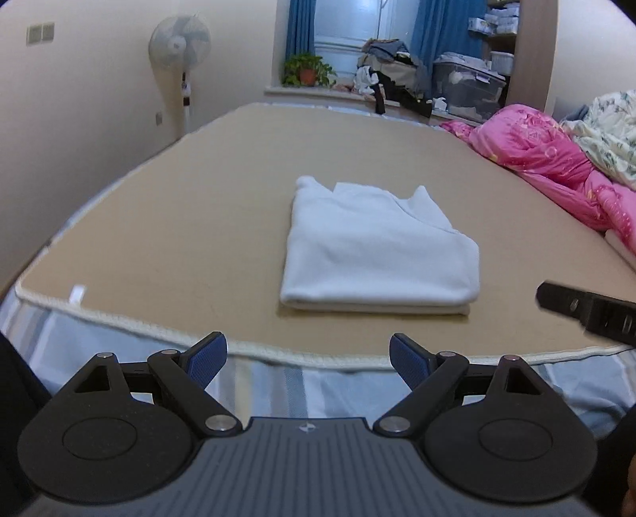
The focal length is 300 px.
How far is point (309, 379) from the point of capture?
26.7 cm

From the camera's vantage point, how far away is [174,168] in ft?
2.21

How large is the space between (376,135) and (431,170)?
0.36 metres

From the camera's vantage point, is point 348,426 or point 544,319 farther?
point 544,319

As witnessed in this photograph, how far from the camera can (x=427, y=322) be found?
33.5 cm

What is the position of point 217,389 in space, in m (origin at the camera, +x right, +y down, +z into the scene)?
(-0.084, 0.114, 0.248)

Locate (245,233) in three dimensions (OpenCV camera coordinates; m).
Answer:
(-0.099, -0.049, 0.452)

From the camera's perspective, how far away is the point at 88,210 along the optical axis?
48.5cm

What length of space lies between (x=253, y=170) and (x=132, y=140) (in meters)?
1.54

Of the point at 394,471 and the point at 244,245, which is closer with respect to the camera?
the point at 394,471

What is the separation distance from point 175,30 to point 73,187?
3.912ft

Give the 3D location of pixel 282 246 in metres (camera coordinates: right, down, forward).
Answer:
(-0.038, -0.027, 0.432)

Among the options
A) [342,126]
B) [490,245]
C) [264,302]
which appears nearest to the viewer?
[264,302]

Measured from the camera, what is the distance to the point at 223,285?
35.4 cm

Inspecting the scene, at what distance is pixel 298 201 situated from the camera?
17.74 inches

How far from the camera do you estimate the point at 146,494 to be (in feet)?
0.12

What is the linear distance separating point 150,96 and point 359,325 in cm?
217.7

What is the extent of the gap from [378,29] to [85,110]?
8.342 feet

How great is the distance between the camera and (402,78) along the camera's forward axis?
198.2cm

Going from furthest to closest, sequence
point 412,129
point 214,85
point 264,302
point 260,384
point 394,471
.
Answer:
point 214,85, point 412,129, point 264,302, point 260,384, point 394,471

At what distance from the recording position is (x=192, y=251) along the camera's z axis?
0.40 m

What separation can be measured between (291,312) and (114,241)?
0.32 meters

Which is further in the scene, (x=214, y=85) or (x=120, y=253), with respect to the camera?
(x=214, y=85)
